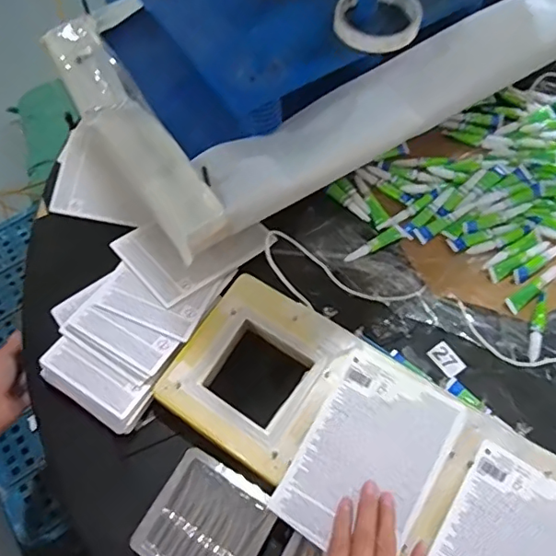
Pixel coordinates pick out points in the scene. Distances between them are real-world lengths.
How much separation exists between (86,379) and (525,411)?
45.3 cm

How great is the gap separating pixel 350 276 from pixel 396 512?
0.858ft

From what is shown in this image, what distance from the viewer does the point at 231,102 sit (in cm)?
55.6

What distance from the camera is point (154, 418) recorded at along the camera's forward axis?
0.56 metres

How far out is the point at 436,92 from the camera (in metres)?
0.62

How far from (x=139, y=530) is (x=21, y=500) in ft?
1.49

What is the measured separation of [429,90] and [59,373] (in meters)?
0.52

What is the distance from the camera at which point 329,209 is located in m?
0.67

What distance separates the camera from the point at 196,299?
590mm

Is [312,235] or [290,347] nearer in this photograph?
[290,347]

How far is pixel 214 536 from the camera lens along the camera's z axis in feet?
1.61

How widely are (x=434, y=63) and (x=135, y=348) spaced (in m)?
0.46

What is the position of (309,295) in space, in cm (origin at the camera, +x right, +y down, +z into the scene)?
(3.6, 2.1, 62.4)

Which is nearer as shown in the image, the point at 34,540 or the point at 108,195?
the point at 108,195

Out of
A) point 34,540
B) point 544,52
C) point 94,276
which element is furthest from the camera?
point 34,540

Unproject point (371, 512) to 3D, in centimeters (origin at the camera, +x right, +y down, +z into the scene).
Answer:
(7.9, 20.1, 46.9)

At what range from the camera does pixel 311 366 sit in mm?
555

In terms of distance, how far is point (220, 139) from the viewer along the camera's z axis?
0.57 meters

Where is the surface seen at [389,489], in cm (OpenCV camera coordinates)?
(9.9, 18.9, 49.0)

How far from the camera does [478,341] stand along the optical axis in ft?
1.97

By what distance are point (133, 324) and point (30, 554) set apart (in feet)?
1.81

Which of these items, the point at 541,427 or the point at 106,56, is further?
the point at 106,56

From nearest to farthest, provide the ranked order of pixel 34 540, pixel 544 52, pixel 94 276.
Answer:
1. pixel 94 276
2. pixel 544 52
3. pixel 34 540
